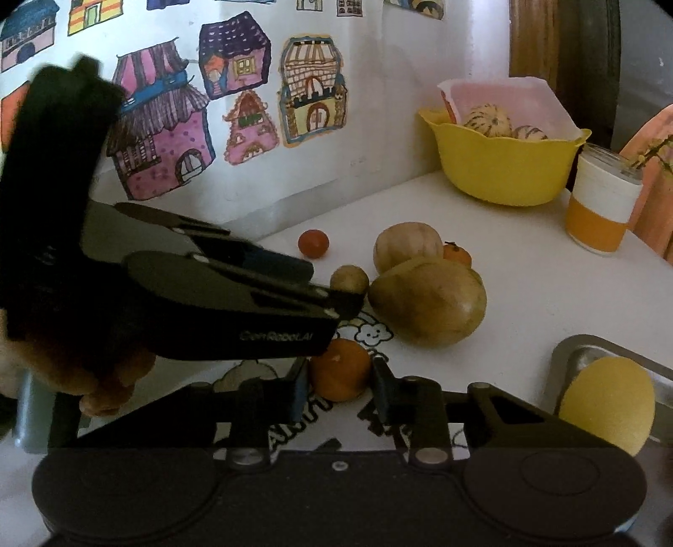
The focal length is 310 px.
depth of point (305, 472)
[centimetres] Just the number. 5.1
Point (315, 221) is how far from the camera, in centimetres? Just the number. 30.9
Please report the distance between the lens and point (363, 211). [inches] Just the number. 12.7
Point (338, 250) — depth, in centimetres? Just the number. 26.7
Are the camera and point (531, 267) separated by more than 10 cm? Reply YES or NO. YES
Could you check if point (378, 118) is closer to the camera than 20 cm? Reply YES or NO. NO
